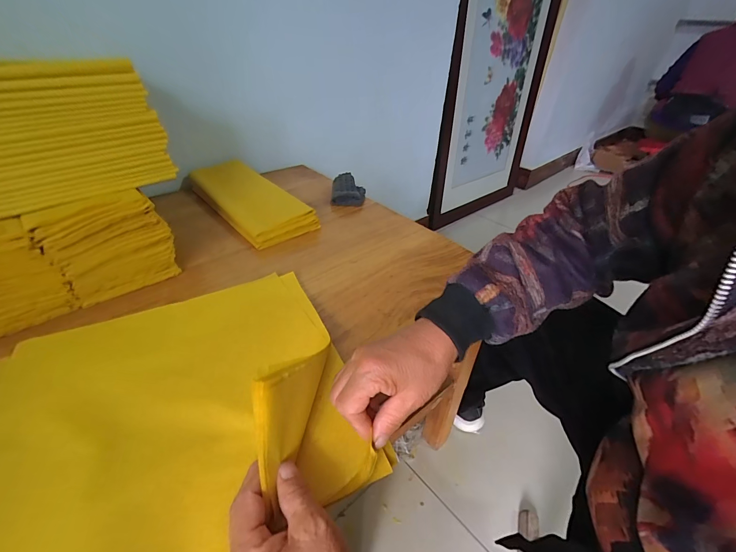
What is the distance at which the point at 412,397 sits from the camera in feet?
0.890

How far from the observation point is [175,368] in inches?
13.54

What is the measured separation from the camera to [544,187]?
201.7 centimetres

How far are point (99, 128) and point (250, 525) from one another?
45.5cm

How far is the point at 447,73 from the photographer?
1069mm

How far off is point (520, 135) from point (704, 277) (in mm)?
1777

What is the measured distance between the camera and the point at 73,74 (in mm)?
368

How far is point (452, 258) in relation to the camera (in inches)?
21.34

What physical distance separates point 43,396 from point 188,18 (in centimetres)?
50.8

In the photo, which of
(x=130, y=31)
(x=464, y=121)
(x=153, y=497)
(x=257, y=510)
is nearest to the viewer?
(x=257, y=510)

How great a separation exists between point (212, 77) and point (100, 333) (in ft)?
1.615

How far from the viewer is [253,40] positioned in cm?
49.3

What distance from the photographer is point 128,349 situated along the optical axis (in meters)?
0.359

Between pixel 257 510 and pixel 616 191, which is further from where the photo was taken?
pixel 616 191

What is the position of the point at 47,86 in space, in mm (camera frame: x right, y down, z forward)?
(-348, -206, 357)

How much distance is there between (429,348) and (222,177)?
0.574m

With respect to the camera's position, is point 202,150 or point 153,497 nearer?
point 153,497

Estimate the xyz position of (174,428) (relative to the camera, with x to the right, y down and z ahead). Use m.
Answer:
(-0.172, 0.136, 0.293)

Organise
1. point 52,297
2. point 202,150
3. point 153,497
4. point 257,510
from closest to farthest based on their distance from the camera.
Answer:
point 257,510 → point 153,497 → point 52,297 → point 202,150

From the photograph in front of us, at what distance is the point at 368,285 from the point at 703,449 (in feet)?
1.167

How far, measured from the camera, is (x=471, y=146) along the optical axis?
146.5 cm

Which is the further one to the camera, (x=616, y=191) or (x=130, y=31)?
(x=130, y=31)

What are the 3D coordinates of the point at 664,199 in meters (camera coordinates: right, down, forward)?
(0.209, -0.053, 0.232)
